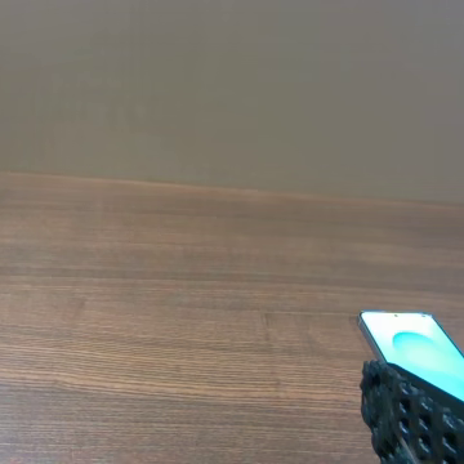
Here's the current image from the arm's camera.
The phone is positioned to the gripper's right.
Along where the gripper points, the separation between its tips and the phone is 20.7 cm.
